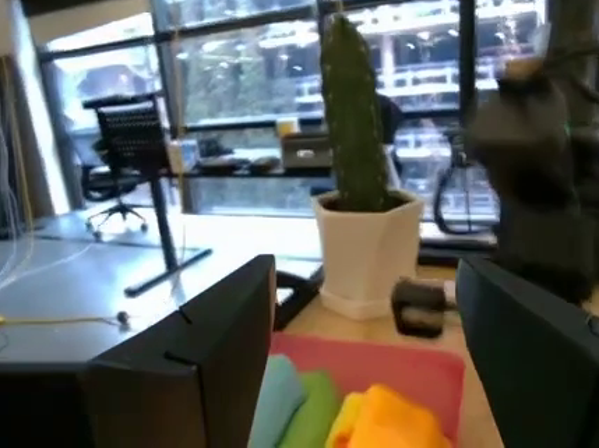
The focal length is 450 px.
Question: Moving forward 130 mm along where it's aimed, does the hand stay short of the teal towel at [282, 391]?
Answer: Yes.

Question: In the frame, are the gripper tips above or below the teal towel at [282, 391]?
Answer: Above.

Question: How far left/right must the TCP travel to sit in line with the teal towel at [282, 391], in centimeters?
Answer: left: 4.2

